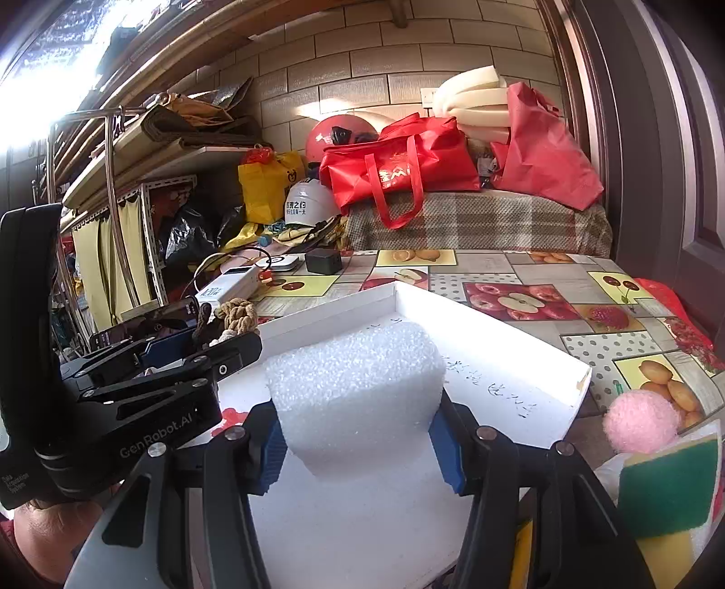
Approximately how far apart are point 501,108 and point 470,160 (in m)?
0.19

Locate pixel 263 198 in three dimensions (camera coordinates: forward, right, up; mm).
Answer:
(832, -313, 359)

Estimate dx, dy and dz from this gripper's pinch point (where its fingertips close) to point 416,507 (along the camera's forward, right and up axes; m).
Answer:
(0.002, 0.032, -0.081)

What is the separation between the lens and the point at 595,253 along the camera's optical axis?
20.30 inches

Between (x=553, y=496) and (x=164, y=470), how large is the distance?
106 mm

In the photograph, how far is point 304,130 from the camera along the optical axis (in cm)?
93.7

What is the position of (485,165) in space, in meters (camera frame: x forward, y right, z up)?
(0.700, 0.378, 0.426)

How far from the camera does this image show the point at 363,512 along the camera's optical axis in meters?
0.13

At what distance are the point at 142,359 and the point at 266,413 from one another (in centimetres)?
11.2

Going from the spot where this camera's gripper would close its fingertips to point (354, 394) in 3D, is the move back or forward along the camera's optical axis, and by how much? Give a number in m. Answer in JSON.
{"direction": "back", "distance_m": 0.048}

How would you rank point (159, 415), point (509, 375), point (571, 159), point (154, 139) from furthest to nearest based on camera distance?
point (154, 139), point (571, 159), point (509, 375), point (159, 415)

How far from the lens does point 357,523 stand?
0.411 ft

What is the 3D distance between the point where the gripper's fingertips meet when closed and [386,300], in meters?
0.23

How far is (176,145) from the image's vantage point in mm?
558

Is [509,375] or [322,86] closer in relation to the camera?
[509,375]

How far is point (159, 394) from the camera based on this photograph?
0.09 metres

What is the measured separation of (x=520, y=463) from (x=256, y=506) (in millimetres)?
154

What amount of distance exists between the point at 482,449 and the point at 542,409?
163 mm

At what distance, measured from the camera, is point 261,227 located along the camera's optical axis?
925 mm

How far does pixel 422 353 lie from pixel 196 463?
0.08m

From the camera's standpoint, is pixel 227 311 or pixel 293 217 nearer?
pixel 227 311

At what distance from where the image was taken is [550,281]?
0.39 metres

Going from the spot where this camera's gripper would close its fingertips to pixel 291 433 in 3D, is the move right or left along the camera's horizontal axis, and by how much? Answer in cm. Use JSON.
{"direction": "left", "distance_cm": 2.3}

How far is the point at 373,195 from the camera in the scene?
2.114 feet

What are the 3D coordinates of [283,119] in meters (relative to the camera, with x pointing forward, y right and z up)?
(0.929, -0.309, 0.772)

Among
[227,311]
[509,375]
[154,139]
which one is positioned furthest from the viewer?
[154,139]

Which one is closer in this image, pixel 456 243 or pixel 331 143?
pixel 456 243
